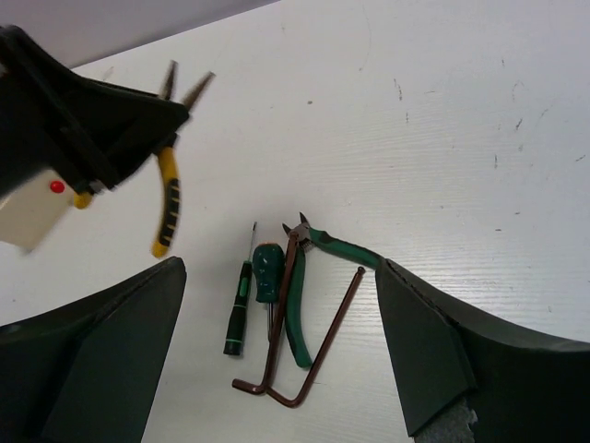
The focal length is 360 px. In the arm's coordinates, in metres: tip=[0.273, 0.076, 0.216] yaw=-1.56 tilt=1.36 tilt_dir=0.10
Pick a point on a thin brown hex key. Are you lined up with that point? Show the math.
Thin brown hex key: pixel (291, 403)
Going straight down, the gripper lands at: (380, 340)
Error right in the image ~ -0.084 m
Error up in the image ~ -0.051 m
Image right, in the arm's axes = (cos(yaw), sin(yaw)) = (cos(-1.56), sin(-1.56)) = (0.011, -1.000)
Image up, in the arm's axes = (-sin(yaw), cos(yaw)) = (1.000, 0.011)
Move = error right * image right + error up * image up = -0.084 * (0.011, -1.000) + (-0.051) * (1.000, 0.011) = (-0.052, 0.083) m
New position = tip + move = (0.273, 0.076) + (-0.052, 0.083) = (0.221, 0.159) m
Distance to move = sqrt((-0.052)**2 + 0.083**2) = 0.098 m
Lined up (within 0.02 m)? 0.098 >= 0.02, so no
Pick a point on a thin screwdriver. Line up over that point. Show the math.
Thin screwdriver: pixel (236, 327)
Going straight down, the gripper lands at: (380, 340)
Error right in the image ~ -0.139 m
Error up in the image ~ 0.018 m
Image right, in the arm's axes = (cos(yaw), sin(yaw)) = (cos(-1.56), sin(-1.56)) = (0.011, -1.000)
Image up, in the arm's axes = (-sin(yaw), cos(yaw)) = (1.000, 0.011)
Move = error right * image right + error up * image up = -0.139 * (0.011, -1.000) + 0.018 * (1.000, 0.011) = (0.016, 0.139) m
New position = tip + move = (0.273, 0.076) + (0.016, 0.139) = (0.289, 0.215) m
Distance to move = sqrt(0.016**2 + 0.139**2) = 0.140 m
Already lined up (within 0.02 m)? 0.140 >= 0.02, so no
